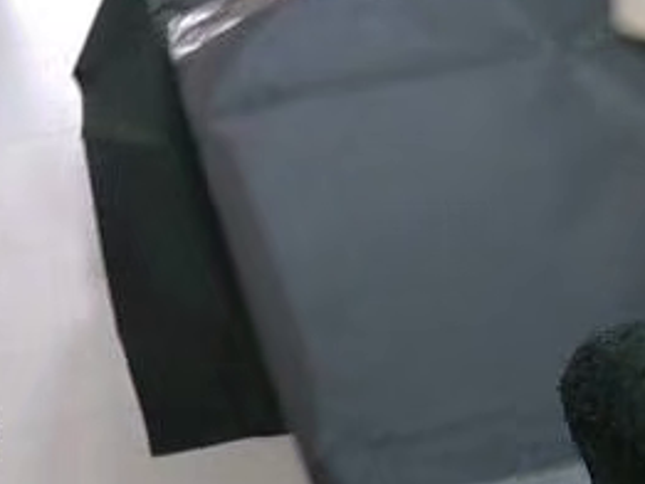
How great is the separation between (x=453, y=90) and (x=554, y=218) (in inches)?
4.13

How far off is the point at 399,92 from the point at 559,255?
0.133m

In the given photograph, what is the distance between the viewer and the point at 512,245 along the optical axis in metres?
0.309

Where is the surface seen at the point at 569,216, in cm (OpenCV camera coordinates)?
(7.4, -0.7, 32.0)

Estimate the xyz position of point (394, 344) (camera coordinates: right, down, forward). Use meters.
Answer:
(0.018, 0.028, 0.275)

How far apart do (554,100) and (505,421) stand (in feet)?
0.583

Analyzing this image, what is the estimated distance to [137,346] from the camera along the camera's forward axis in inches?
33.16

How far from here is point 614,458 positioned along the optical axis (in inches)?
3.69

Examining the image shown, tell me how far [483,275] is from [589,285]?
29 millimetres

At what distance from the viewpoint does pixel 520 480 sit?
0.226 m

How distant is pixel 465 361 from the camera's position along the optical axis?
265 millimetres

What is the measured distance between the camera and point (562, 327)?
27.3cm

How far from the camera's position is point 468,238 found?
0.316 meters

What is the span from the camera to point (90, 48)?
2.498 ft

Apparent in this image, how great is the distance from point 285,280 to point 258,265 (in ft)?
0.048

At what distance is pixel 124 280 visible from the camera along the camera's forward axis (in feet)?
2.685

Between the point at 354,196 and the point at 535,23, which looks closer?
the point at 354,196

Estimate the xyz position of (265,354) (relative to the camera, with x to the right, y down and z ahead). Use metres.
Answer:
(-0.017, 0.032, 0.283)

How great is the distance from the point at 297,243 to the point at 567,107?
0.121m
